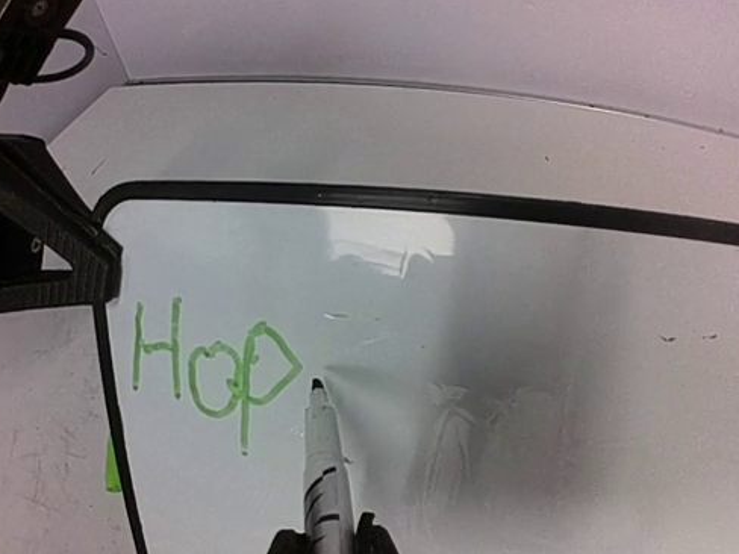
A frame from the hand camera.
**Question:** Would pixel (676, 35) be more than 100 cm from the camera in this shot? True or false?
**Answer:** false

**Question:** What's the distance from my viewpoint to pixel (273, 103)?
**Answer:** approx. 57.9 cm

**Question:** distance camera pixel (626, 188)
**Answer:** approx. 41.1 cm

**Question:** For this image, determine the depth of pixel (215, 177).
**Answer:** approx. 49.8 cm

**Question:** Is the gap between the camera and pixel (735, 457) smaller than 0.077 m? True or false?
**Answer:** false

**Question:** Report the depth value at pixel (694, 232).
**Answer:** approx. 11.7 cm

